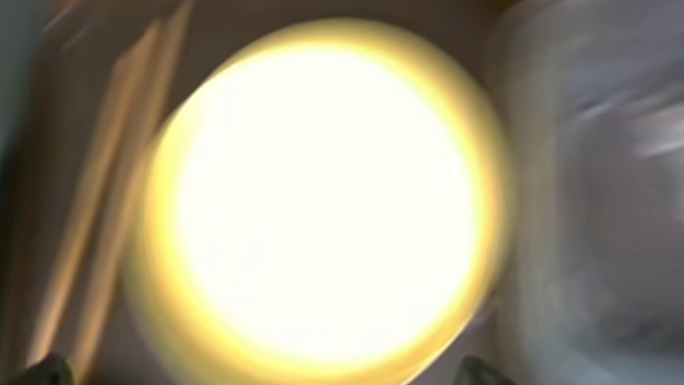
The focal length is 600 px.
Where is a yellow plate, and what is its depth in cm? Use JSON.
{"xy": [321, 233], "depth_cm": 31.3}
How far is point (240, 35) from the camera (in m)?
0.349
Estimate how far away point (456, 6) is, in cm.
29.9
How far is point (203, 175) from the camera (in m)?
0.341
